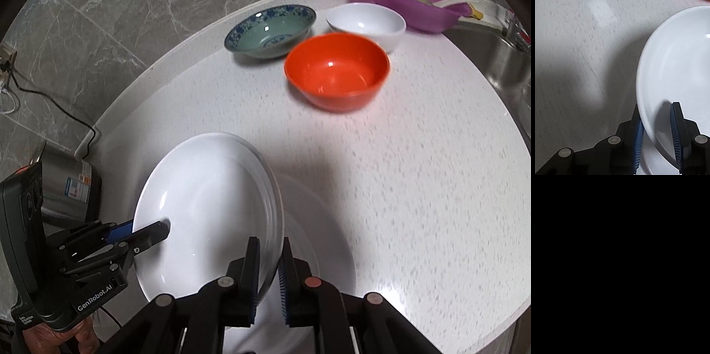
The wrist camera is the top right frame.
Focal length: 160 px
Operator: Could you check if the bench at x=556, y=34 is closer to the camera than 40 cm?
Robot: yes
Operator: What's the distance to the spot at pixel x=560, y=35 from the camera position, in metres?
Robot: The camera is 0.217 m from the spot at pixel x=560, y=35.
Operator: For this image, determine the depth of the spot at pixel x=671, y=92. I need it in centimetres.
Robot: Close to 13.2 cm.
